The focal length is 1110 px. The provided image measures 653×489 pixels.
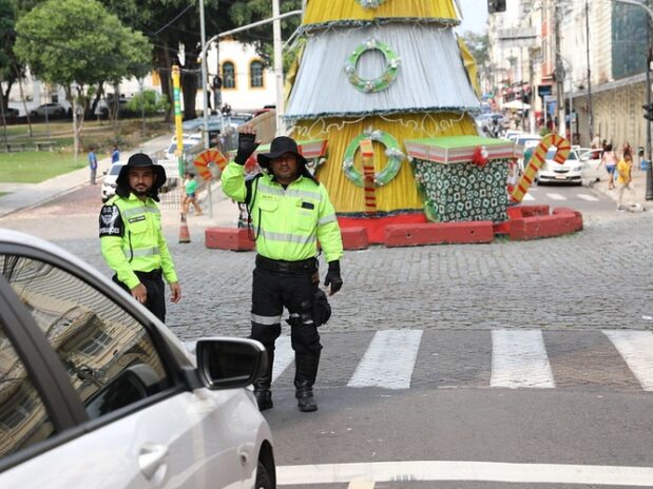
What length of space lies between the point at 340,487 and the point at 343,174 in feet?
57.2

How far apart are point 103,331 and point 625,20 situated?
5597cm

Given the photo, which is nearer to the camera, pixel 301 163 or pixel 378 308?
pixel 301 163

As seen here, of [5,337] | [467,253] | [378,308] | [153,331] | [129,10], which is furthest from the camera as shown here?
[129,10]

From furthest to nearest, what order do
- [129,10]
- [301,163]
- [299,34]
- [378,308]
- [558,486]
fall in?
[129,10] > [299,34] > [378,308] > [301,163] > [558,486]

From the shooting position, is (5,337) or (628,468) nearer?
(5,337)

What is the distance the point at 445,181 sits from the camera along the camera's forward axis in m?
22.8

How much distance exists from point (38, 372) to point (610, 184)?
39.9m

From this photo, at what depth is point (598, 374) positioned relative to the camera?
9576 mm

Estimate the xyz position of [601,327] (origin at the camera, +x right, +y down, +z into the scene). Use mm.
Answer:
(3010, 905, 12192)

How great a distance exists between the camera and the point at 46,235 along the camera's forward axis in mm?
29013

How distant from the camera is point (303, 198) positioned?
27.3ft

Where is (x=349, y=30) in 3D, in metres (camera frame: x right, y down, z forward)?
(0.49, -4.53, 23.46)

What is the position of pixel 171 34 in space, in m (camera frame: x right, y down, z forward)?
(-9.62, -13.05, 68.92)

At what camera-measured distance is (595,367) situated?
9905 mm

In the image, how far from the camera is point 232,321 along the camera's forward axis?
1343 cm

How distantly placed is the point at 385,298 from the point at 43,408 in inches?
491

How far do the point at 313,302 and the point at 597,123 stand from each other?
6526 cm

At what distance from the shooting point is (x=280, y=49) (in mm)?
38550

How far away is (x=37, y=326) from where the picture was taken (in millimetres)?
2845

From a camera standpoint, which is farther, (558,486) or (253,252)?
(253,252)

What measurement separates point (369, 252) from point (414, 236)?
105cm

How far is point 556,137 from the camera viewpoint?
23.8m
